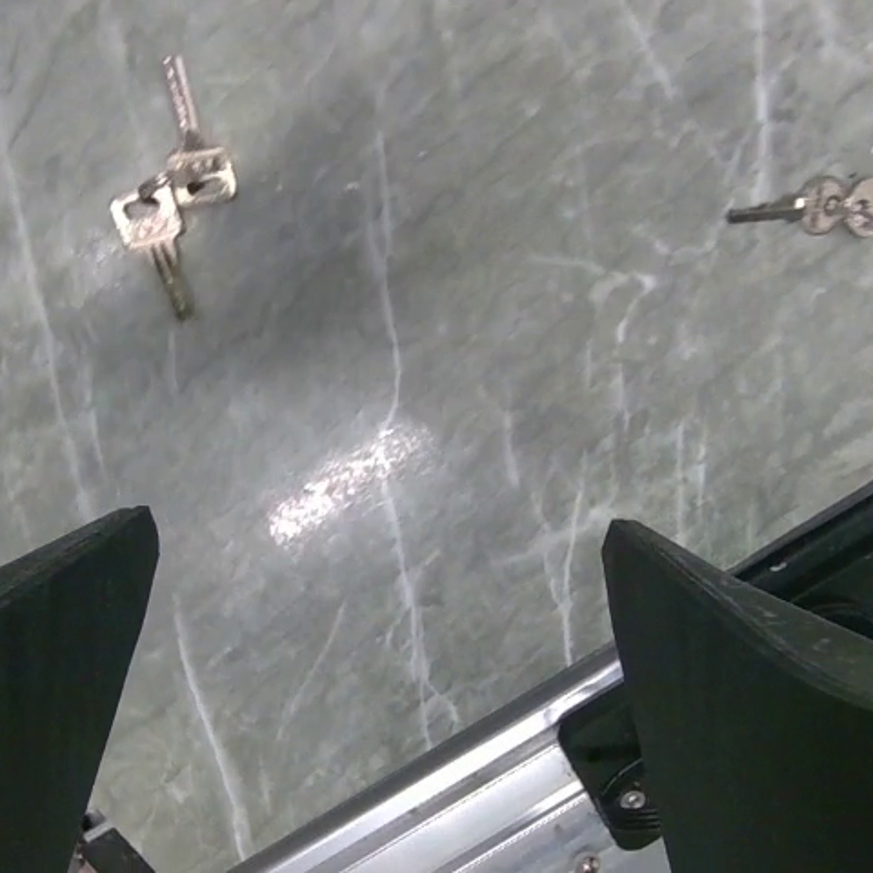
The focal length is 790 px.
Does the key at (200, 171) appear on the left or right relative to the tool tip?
left
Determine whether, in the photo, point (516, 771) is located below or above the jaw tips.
Below.
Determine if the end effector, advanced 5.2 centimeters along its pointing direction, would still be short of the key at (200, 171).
Yes.
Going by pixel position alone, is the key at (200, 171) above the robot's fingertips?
Yes.
